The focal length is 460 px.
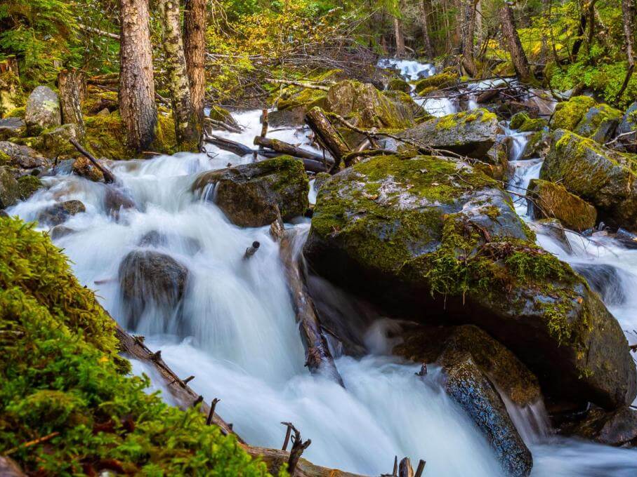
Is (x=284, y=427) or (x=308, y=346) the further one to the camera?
(x=308, y=346)

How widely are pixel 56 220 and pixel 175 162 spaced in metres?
3.15

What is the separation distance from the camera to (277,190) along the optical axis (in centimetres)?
693

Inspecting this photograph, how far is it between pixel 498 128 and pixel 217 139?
22.5 ft

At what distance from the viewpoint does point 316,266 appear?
17.1 feet

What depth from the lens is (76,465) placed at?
894 millimetres

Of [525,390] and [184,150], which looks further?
[184,150]

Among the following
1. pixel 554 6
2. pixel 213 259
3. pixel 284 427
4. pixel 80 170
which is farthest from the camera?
pixel 554 6

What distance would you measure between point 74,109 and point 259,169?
5097mm

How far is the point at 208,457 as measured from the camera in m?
1.01

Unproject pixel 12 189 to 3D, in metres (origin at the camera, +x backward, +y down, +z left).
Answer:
(-6.56, -0.69, 4.35)

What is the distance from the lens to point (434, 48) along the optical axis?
36.2 m

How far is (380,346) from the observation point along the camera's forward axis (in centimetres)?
478

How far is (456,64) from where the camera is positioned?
23.3 meters

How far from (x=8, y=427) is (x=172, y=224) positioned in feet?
19.6

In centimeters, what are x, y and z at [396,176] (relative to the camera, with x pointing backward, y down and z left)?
(-538, -73, -92)

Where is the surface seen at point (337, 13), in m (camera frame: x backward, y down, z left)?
(-21.41, -10.56, -0.90)

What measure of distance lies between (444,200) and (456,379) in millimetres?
1829

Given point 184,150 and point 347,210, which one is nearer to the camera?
point 347,210

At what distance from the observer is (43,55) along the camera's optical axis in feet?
40.2

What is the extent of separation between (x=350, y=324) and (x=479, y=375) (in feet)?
4.99

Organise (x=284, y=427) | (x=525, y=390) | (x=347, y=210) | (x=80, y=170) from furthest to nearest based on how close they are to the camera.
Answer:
(x=80, y=170) → (x=347, y=210) → (x=525, y=390) → (x=284, y=427)

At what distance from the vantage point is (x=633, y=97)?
13703 mm
